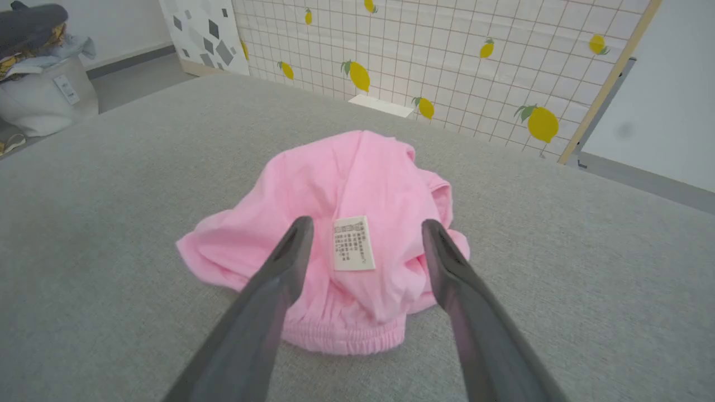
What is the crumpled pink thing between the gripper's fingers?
It is a piece of fabric that looks like a garment.
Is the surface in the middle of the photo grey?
Yes, it is grey.
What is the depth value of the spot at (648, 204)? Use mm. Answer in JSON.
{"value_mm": 294}
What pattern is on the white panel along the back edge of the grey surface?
A grid of lines with yellow lemons
